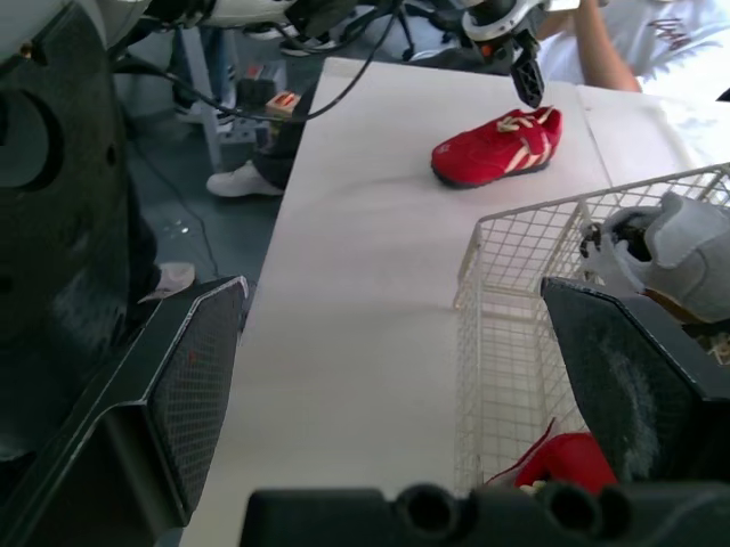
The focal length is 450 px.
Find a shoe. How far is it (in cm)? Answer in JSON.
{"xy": [518, 143], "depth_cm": 48.8}
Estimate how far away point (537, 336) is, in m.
0.397
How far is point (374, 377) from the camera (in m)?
0.365
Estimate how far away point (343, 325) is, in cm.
39.5
